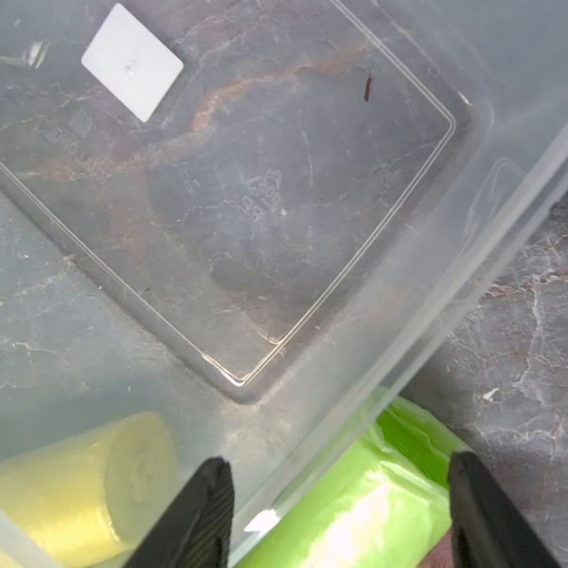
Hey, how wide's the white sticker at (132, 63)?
Approx. 4.1 centimetres
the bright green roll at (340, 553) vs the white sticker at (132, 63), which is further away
The white sticker
